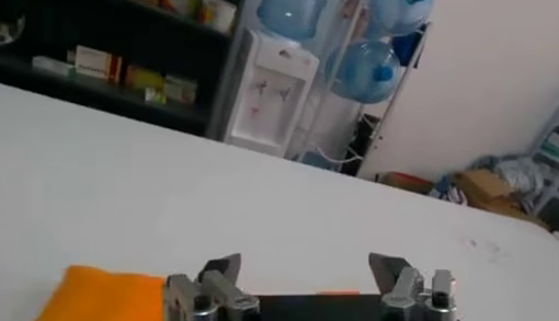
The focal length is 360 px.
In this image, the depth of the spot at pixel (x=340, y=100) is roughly 2.04 m.
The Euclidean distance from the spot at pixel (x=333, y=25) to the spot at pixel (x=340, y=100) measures 0.45 m.
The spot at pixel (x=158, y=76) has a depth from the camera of 1.72 m.
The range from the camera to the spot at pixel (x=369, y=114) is 2.10 m.
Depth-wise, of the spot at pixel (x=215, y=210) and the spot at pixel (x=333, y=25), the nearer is the spot at pixel (x=215, y=210).
